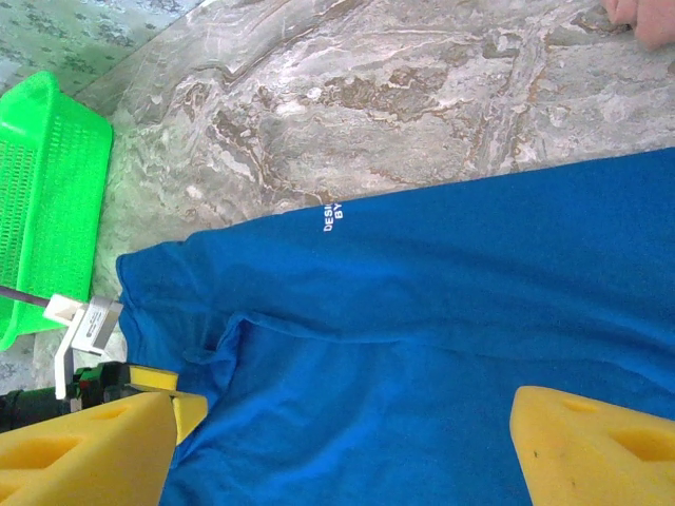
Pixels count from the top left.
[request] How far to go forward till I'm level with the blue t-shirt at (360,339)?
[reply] 179 mm
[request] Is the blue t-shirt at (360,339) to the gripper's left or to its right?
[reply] right
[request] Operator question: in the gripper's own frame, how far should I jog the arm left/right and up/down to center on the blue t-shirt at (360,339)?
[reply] 15 mm right; 116 mm down
